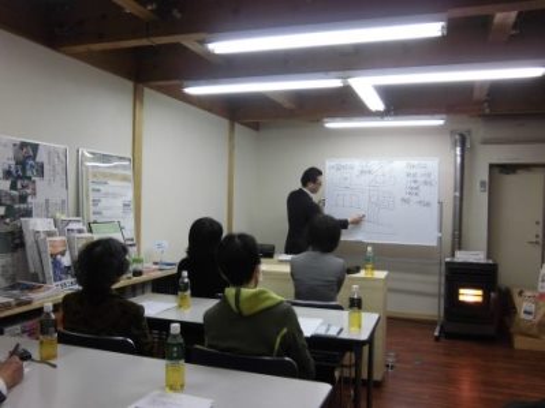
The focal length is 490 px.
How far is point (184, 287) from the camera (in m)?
2.816
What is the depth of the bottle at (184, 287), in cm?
284.8
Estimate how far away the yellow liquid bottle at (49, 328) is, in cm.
192.5
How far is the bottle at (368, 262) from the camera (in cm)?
388.6
